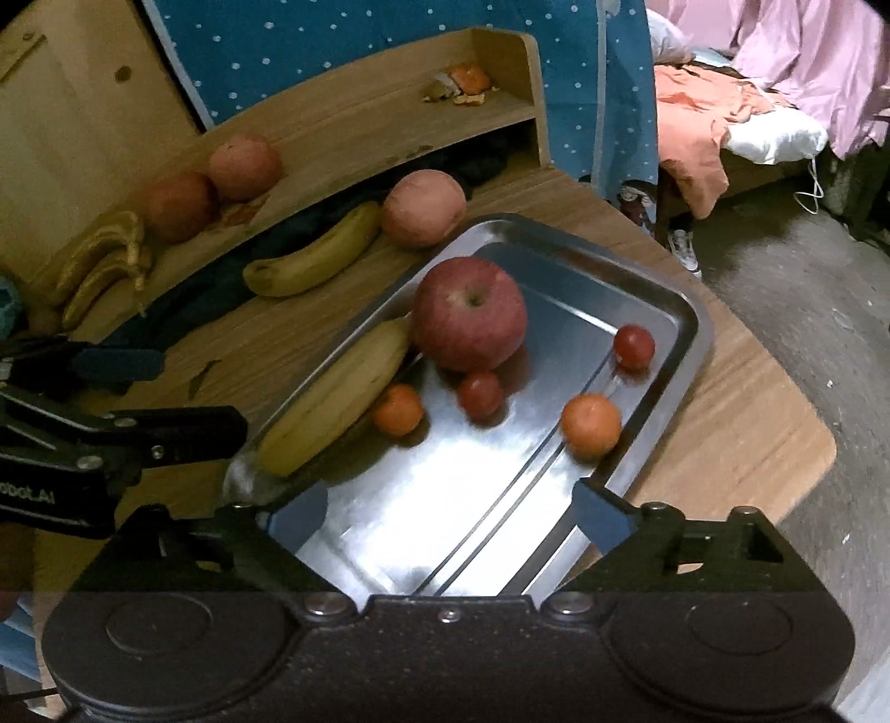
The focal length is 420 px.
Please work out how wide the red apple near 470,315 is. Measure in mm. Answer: 65
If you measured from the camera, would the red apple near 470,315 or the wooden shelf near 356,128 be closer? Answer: red apple
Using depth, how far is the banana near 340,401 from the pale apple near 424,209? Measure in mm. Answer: 156
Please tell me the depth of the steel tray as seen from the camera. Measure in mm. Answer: 228
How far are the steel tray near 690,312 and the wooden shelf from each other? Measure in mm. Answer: 342
